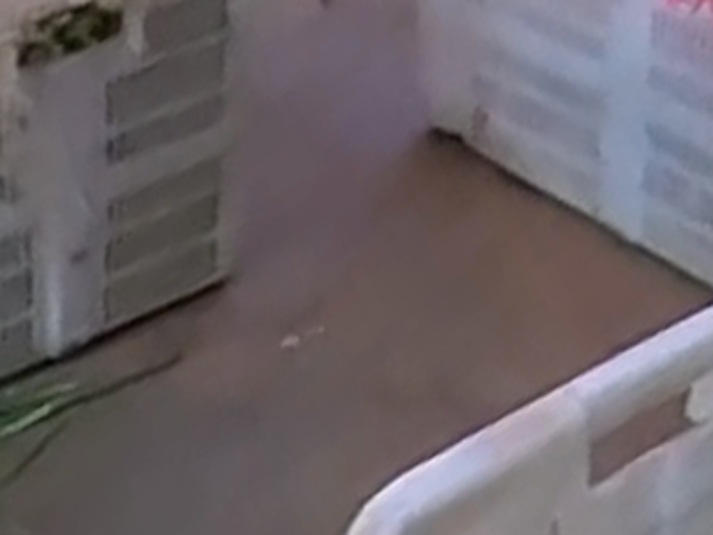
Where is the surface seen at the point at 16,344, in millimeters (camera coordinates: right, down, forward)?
(-267, 60, 1427)

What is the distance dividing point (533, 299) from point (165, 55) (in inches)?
15.63

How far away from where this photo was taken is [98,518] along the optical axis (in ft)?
4.594

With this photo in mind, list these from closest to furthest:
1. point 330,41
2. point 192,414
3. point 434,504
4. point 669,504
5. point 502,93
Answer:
1. point 434,504
2. point 669,504
3. point 192,414
4. point 502,93
5. point 330,41

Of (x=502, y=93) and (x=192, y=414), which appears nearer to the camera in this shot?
(x=192, y=414)

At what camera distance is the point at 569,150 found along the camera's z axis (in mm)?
1634

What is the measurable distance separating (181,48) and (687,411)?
551 mm

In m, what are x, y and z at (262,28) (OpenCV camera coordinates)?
(-0.075, -0.193, 1.450)

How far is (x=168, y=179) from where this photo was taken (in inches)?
57.16

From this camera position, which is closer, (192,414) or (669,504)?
(669,504)

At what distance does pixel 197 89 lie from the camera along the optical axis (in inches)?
55.82

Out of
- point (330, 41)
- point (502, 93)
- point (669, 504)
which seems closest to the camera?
point (669, 504)

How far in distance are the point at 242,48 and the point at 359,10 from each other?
0.553 m

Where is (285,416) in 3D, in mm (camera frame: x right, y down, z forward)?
(-59, 123, 1499)

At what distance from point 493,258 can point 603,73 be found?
18.6cm

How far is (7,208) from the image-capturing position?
1328 mm

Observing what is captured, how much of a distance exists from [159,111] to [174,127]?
0.093 ft

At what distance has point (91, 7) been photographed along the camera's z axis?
4.047ft

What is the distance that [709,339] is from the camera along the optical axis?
92.7 centimetres

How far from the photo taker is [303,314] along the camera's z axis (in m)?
1.546

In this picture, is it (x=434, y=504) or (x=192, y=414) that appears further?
(x=192, y=414)

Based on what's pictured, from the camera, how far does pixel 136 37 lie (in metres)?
1.317

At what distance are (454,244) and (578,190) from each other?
14.4 cm
